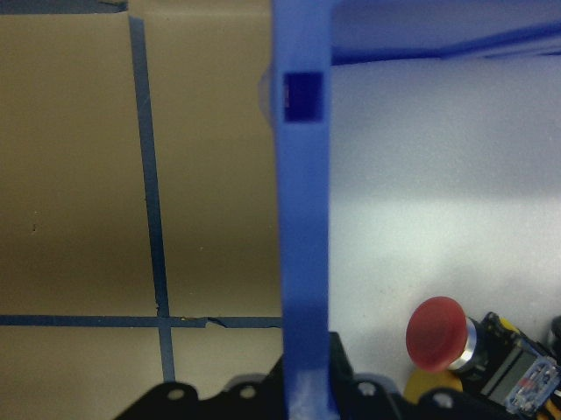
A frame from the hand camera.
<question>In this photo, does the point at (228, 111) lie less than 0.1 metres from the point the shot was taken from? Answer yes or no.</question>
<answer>No</answer>
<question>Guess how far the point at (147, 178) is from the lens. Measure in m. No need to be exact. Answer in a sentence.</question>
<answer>I'd say 0.30 metres.</answer>
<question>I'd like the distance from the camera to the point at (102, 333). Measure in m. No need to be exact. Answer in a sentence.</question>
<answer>I'd say 0.33 metres.</answer>
